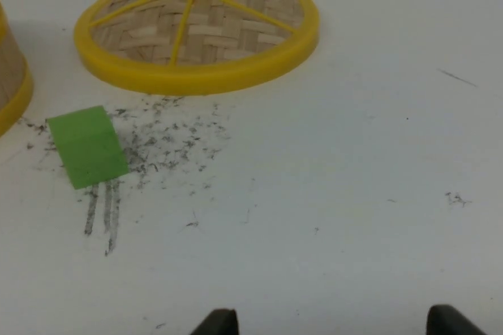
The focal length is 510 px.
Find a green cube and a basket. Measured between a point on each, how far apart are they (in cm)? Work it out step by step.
Green cube: at (81, 129), depth ≈ 31.6 cm
Basket: at (164, 47), depth ≈ 41.8 cm
Offset in the image plane ≈ 8.6 cm
Depth offset = 41.8 - 31.6 = 10.2 cm
Distance = √(offset in the image plane² + depth offset²) = √(8.6² + 10.2²) = 13.3 cm
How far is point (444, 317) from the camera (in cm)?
10.8
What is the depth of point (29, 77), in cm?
41.4
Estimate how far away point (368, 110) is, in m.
0.39
